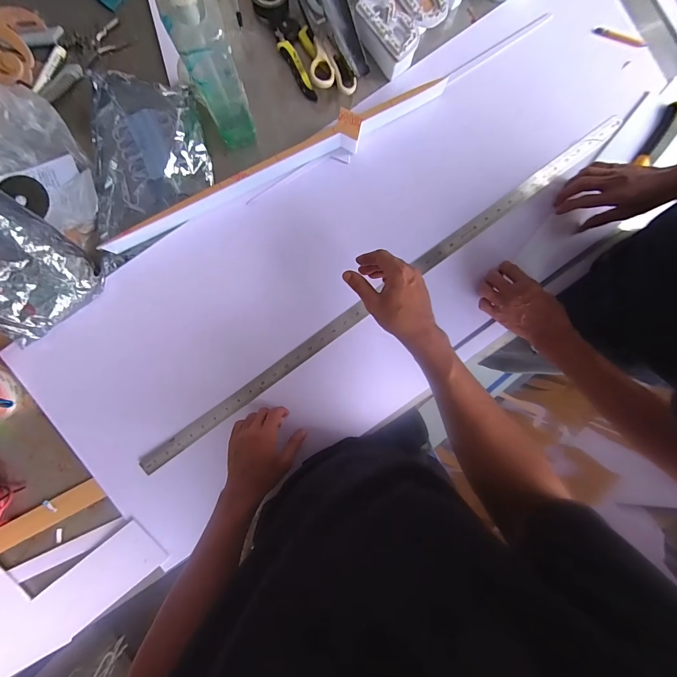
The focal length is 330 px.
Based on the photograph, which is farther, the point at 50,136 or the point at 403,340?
the point at 50,136

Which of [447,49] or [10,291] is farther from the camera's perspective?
[447,49]

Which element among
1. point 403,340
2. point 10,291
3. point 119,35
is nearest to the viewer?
point 403,340

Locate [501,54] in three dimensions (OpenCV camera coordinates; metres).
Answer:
(0.285, -0.497, 0.581)

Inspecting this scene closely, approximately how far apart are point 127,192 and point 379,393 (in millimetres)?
544

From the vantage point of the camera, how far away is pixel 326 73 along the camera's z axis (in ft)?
1.809

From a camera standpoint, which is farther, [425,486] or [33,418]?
[33,418]

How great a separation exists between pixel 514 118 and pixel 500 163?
82mm

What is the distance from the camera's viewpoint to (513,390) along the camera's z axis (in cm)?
144.8

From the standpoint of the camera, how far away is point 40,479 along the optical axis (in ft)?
1.915

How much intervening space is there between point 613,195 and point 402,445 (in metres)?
0.529

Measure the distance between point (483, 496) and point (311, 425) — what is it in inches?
12.10

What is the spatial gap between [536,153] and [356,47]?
365 mm

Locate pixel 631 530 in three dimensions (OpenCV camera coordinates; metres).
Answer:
(0.741, 0.487, 0.839)

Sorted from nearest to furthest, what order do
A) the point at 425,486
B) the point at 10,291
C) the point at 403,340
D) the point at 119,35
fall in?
the point at 425,486 < the point at 403,340 < the point at 10,291 < the point at 119,35

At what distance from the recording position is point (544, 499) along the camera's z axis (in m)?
0.328

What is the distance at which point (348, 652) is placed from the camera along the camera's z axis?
1.053ft

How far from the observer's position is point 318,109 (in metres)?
0.582

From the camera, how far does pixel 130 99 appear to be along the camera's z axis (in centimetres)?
52.9

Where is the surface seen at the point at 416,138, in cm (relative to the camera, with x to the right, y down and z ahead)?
(14.1, -36.3, 60.2)

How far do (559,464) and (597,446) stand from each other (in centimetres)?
13.4

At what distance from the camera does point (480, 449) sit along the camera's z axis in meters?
0.369

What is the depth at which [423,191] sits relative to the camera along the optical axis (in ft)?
2.045
